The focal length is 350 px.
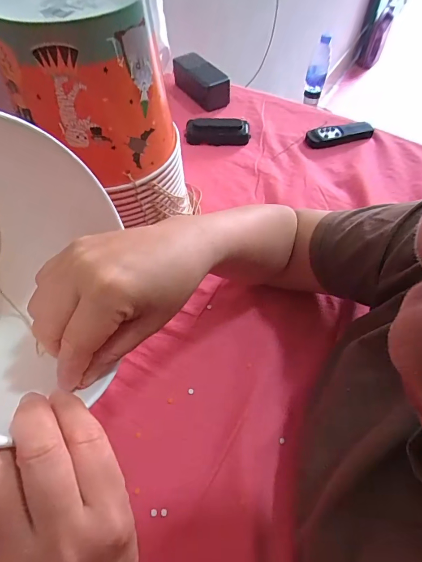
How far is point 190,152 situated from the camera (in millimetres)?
581

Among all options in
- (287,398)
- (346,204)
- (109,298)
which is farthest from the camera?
(346,204)

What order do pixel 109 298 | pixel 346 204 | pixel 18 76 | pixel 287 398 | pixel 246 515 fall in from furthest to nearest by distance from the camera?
pixel 346 204, pixel 287 398, pixel 246 515, pixel 18 76, pixel 109 298

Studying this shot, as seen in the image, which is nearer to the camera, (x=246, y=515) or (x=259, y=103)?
(x=246, y=515)

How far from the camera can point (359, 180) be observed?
0.529 metres

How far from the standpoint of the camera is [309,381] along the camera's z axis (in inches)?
13.93

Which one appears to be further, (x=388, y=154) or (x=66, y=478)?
(x=388, y=154)

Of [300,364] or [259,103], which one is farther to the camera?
[259,103]

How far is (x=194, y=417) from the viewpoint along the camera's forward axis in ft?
1.144

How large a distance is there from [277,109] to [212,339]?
0.496 metres

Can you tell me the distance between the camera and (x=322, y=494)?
26.3 centimetres

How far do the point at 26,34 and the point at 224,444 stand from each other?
373 millimetres

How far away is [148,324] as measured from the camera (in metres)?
0.211

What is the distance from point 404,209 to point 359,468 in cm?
21.4

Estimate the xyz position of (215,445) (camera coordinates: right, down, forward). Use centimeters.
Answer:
(0.5, 16.0, 33.6)

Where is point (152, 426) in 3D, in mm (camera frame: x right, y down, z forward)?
(-57, 143, 340)

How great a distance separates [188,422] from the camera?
346 mm

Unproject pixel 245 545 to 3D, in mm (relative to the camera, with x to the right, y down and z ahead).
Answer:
(29, 219, 287)

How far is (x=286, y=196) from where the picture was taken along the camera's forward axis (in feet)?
1.684

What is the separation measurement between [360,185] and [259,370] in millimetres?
333

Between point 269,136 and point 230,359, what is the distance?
424 mm

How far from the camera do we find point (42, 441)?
0.151 m

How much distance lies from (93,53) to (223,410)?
33.1 centimetres
